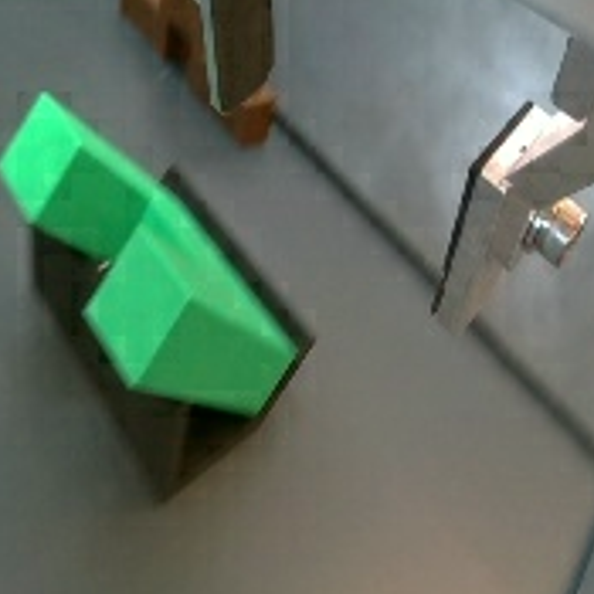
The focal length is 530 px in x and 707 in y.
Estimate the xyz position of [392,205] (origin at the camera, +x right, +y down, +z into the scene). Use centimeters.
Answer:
(7.3, -5.3, 40.5)

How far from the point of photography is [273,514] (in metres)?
0.244

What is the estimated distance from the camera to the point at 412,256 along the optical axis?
0.395 meters

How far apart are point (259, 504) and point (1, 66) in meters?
0.312

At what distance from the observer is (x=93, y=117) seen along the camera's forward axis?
38.1cm

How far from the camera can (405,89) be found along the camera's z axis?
422 millimetres

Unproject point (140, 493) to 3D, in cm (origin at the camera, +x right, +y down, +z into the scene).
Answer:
(-6.7, 6.4, 23.0)

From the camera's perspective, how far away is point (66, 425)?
23.8 cm

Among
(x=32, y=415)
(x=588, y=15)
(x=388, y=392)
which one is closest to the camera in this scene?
(x=588, y=15)

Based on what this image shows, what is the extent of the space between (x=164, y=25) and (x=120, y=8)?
7.4 centimetres

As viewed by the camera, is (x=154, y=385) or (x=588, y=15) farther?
(x=154, y=385)

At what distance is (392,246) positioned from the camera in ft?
1.316

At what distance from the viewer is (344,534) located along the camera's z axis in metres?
0.248

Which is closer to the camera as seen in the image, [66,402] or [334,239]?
[66,402]

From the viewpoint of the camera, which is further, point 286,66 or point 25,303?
point 286,66

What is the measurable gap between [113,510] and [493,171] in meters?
0.188

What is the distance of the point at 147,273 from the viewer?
7.03 inches

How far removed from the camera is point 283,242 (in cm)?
36.4

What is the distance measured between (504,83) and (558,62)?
0.131 feet

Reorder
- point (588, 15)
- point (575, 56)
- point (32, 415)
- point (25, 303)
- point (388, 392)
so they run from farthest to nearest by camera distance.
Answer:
1. point (388, 392)
2. point (25, 303)
3. point (32, 415)
4. point (575, 56)
5. point (588, 15)

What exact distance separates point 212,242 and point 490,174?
0.210 metres

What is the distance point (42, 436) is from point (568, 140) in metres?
0.222

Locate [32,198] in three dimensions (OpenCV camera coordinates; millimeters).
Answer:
(-101, -28, 204)
